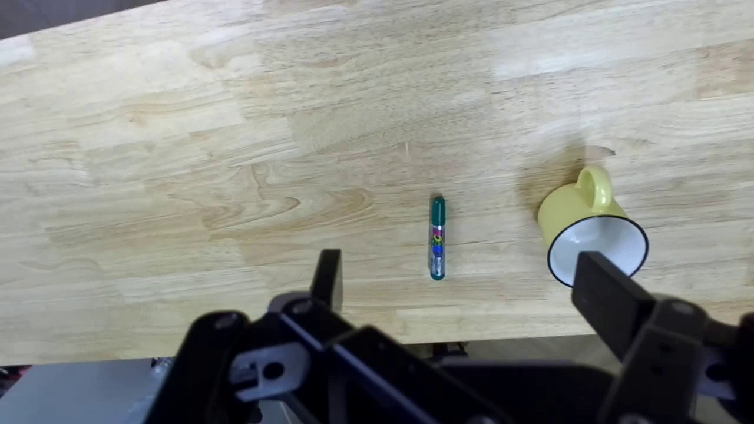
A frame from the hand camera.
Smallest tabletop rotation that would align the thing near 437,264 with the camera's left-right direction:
86°
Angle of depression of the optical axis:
59°
